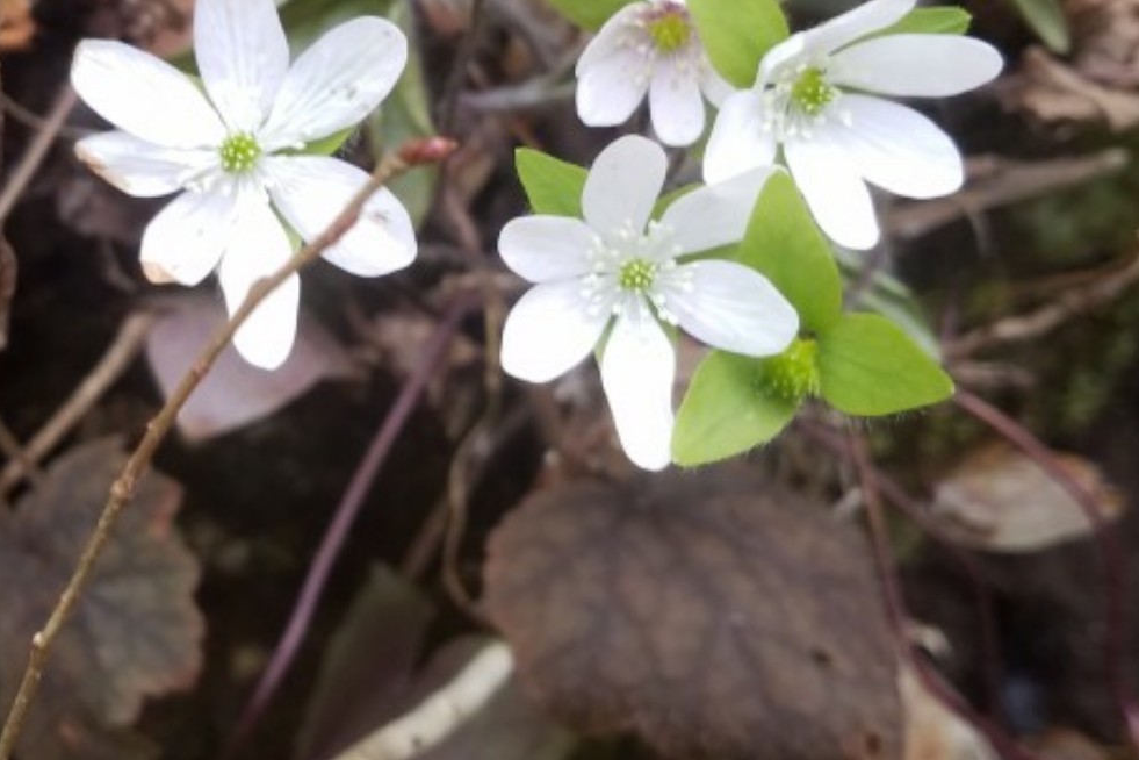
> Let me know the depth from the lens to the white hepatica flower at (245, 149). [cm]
16.2
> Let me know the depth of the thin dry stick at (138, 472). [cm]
14.8
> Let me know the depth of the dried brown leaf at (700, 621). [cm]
20.5
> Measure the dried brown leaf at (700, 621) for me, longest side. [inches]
1.4
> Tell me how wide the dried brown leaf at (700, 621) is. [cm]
2.4
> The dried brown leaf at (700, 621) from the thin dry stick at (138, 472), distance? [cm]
7.1
